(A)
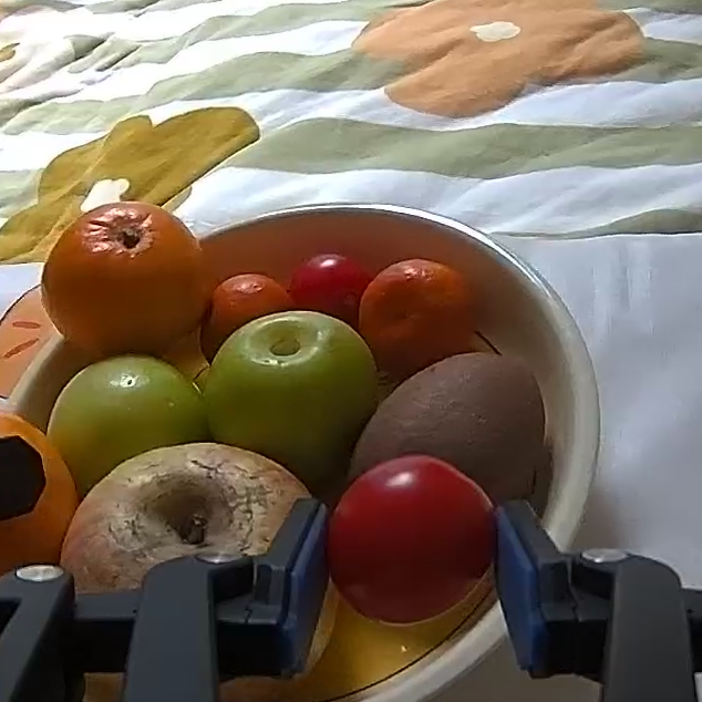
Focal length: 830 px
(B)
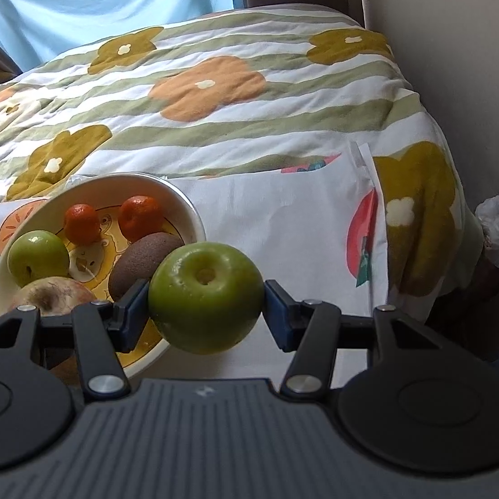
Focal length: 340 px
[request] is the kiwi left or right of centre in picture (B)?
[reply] Left
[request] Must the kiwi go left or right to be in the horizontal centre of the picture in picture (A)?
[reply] Left
